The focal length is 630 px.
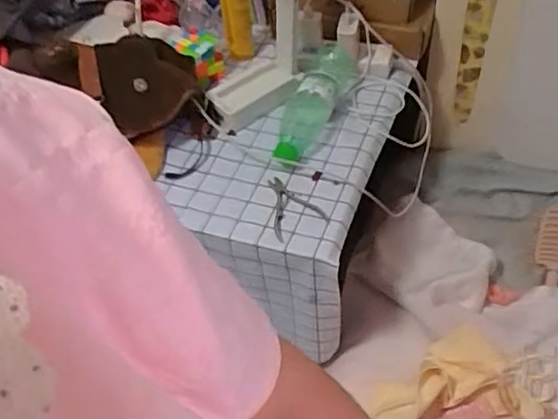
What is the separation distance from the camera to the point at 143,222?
0.245 meters

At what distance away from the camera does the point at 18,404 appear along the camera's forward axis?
16.6 centimetres

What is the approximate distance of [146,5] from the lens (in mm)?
1111

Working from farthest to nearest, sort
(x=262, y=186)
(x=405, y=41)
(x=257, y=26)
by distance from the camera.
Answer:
(x=257, y=26), (x=405, y=41), (x=262, y=186)

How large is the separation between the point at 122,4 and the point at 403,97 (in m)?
0.489

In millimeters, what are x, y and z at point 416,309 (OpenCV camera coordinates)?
(218, 158, 970)

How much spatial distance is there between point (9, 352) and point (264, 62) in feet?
2.990

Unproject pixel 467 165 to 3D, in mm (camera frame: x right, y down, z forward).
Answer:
(342, -78, 1130)

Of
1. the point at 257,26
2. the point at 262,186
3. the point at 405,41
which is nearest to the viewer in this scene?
the point at 262,186

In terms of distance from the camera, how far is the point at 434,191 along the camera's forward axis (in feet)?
3.645

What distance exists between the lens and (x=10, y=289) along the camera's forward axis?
18.6 centimetres

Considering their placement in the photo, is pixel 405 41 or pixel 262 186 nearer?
pixel 262 186

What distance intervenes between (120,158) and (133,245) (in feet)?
0.111

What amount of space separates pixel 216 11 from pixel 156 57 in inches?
7.56

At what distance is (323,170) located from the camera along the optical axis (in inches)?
34.60

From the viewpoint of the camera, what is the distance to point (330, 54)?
3.252 ft

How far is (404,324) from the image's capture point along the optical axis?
96.8 centimetres

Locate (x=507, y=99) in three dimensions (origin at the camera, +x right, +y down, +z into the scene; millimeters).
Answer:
(432, -205, 1182)

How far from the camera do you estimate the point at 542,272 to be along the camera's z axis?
1.038 meters

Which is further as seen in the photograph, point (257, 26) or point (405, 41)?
point (257, 26)

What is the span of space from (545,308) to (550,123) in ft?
1.225

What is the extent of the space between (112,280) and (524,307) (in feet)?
2.851
